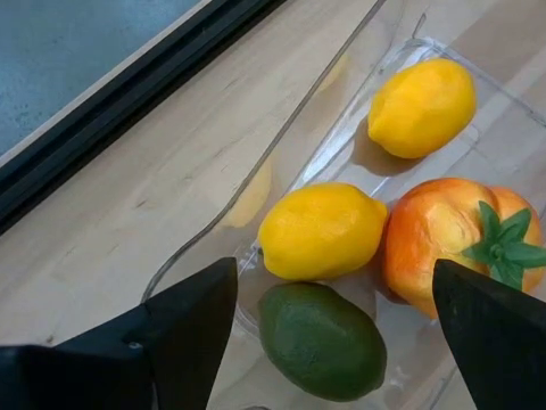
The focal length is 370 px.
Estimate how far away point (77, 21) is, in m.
0.25
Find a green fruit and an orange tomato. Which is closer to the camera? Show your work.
Green fruit: pixel (320, 341), depth ≈ 19.1 cm
Orange tomato: pixel (451, 244), depth ≈ 17.0 cm
Compare the depths: 17.0 < 19.1
Closer: orange tomato
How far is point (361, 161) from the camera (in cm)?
24.4
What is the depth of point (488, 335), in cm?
7.8
